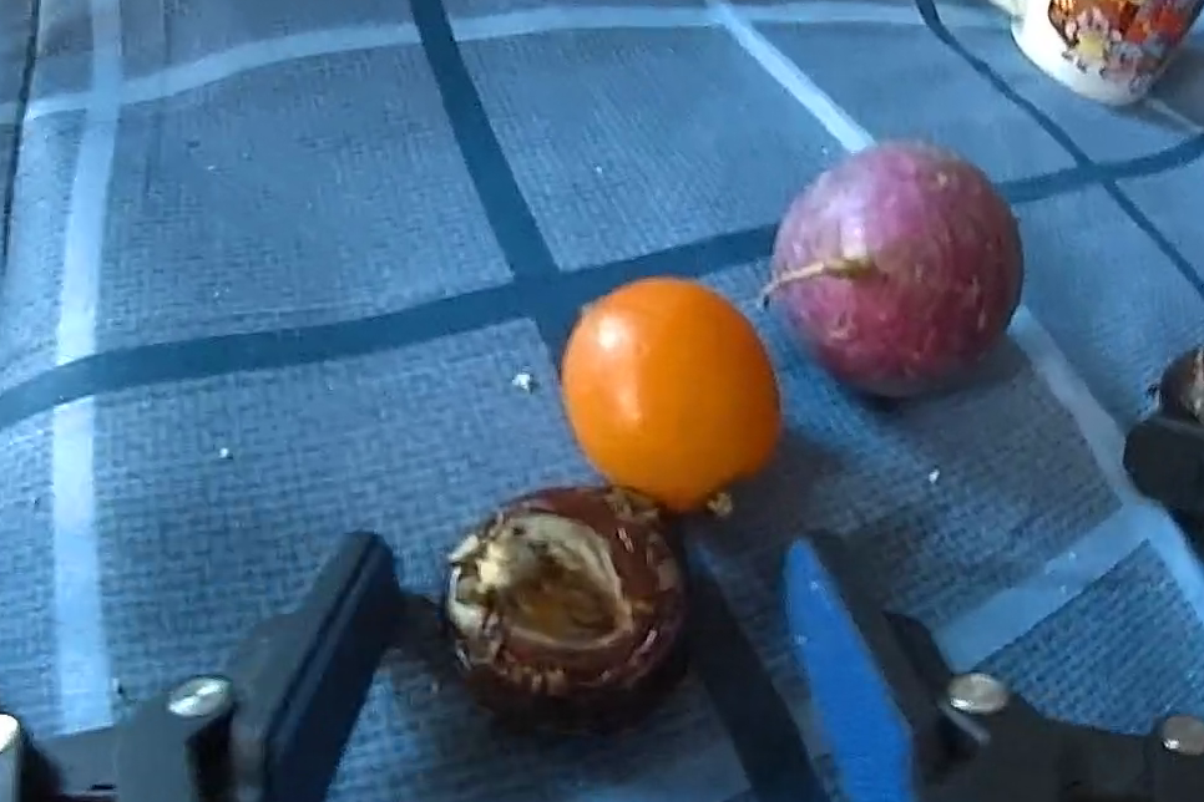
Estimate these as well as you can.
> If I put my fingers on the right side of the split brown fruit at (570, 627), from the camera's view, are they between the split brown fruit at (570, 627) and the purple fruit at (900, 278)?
yes
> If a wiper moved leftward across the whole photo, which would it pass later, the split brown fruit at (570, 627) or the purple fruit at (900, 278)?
the split brown fruit
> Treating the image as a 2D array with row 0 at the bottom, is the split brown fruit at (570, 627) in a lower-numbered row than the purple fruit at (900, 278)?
yes
